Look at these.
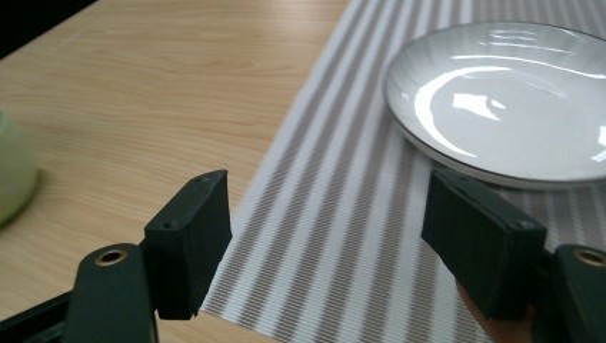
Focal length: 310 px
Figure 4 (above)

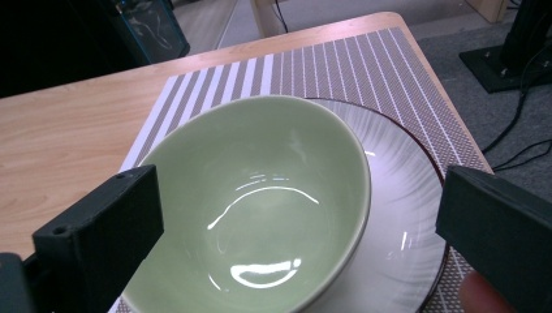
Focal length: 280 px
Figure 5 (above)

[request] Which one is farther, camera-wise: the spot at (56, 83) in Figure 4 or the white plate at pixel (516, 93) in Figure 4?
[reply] The spot at (56, 83) in Figure 4 sits farther back.
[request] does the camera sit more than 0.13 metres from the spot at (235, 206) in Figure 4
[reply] yes
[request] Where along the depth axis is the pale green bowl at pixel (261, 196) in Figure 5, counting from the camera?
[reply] It's about 0.189 metres away.
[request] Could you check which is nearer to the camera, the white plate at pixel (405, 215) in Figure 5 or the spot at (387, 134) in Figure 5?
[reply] The white plate at pixel (405, 215) in Figure 5 is closer.
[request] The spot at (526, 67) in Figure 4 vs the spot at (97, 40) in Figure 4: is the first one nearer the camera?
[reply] yes
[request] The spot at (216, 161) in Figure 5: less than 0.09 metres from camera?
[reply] no
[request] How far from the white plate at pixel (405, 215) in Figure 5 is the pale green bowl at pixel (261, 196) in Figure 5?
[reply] Best guess: 0.089 metres.
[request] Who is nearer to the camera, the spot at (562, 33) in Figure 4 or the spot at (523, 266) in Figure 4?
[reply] Going with the spot at (523, 266) in Figure 4.
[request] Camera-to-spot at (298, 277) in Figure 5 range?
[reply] Depth: 0.158 metres.
